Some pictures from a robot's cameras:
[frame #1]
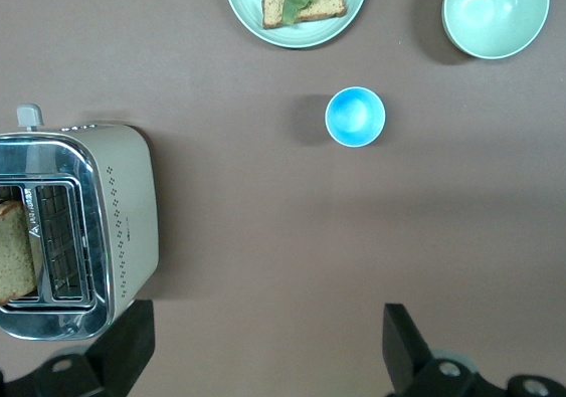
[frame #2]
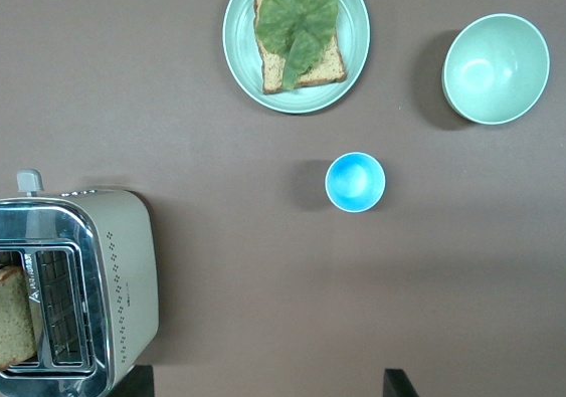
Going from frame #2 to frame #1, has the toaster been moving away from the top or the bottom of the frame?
the bottom

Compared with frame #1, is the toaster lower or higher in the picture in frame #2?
lower

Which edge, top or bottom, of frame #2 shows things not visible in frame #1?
top

